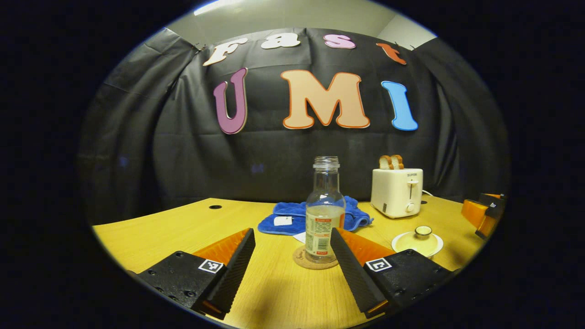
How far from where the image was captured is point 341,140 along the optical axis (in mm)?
531

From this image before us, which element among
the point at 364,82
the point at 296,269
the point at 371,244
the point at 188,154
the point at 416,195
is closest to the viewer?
the point at 371,244

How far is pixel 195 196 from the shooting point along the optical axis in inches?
24.20

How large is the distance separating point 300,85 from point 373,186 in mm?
552

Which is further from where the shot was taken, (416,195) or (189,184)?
(189,184)

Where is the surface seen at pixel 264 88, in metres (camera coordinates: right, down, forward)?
(-0.122, -0.389, 0.538)

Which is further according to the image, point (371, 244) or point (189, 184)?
point (189, 184)

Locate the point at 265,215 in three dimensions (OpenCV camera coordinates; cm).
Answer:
(-8.7, 17.5, 43.9)

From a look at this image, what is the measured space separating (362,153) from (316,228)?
0.45 metres

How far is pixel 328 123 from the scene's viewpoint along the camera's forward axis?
52.5 cm

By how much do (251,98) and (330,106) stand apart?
33.4cm

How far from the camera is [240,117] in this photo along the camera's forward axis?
1.785ft

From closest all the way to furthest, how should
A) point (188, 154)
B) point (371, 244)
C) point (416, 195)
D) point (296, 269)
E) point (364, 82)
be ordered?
point (371, 244) < point (296, 269) < point (416, 195) < point (364, 82) < point (188, 154)

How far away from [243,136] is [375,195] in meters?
0.59

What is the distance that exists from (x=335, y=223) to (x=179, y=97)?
37.06 inches

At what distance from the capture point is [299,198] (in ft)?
1.88

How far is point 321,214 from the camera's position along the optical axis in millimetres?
186

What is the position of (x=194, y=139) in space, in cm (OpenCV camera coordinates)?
(-48.9, -15.7, 59.0)

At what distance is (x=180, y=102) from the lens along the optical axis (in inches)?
21.48

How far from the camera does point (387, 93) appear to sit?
1.615 feet

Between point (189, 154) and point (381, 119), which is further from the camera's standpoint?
point (189, 154)

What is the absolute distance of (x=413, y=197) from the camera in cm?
30.7

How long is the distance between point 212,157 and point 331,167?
57.9cm
